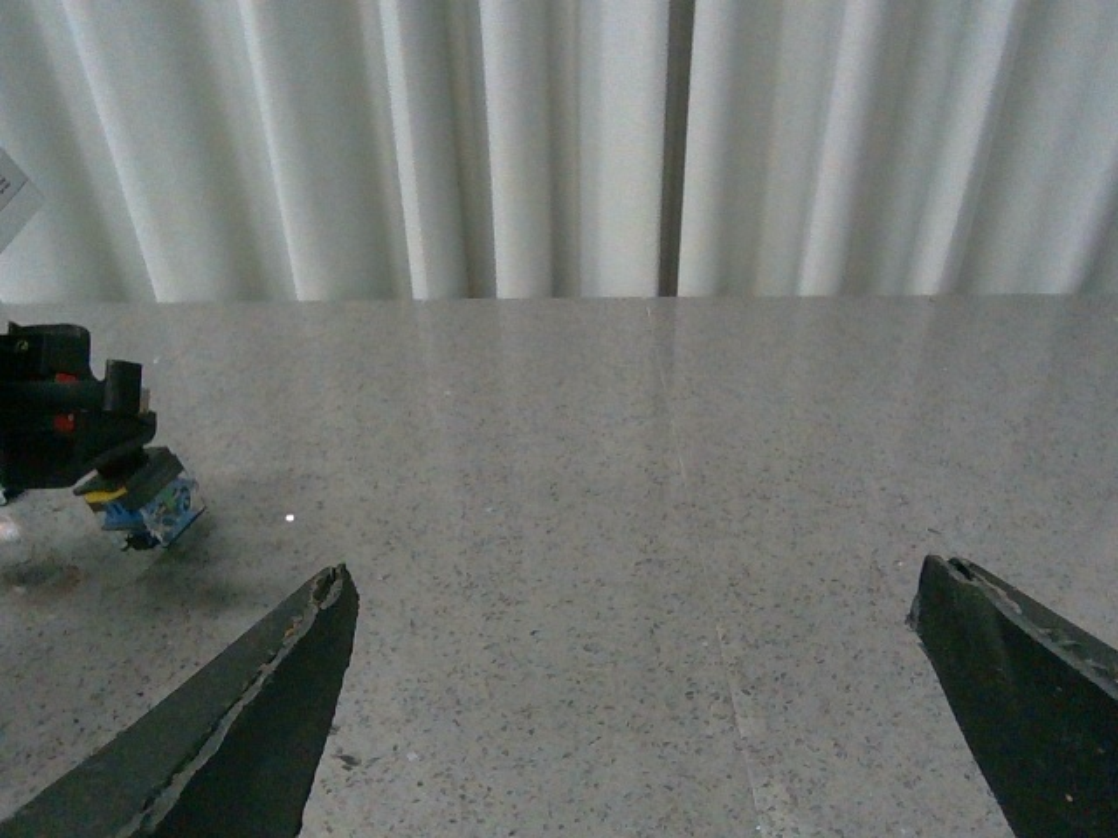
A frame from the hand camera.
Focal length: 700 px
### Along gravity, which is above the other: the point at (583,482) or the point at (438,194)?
point at (438,194)

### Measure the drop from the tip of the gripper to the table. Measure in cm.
16.0

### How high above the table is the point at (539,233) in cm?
5.1

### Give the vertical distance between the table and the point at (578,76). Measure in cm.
18.7

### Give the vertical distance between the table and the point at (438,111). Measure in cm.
16.0

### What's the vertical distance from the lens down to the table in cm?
23.0

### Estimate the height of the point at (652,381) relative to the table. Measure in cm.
0.0

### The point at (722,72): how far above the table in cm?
19.0

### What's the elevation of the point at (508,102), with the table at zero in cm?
16.8

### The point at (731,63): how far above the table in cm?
19.7

